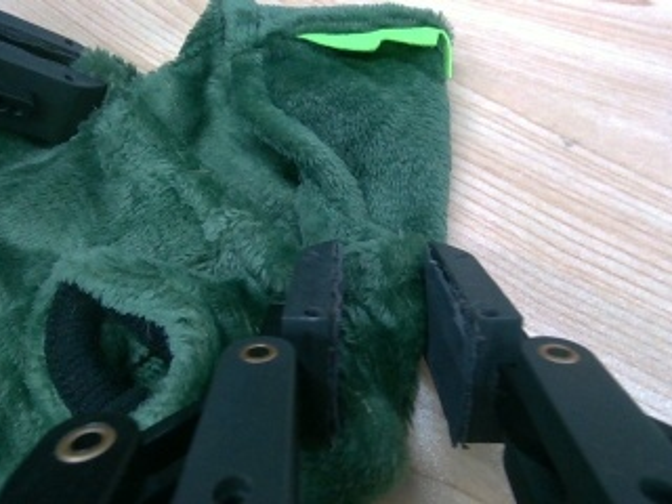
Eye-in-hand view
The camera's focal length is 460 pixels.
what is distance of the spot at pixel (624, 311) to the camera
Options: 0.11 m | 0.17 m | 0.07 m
0.11 m
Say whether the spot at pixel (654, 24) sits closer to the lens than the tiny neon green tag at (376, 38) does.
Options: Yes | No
No
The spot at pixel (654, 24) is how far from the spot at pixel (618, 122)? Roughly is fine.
0.04 m
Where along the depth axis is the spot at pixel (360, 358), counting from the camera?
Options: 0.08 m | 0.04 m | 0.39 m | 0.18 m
0.08 m
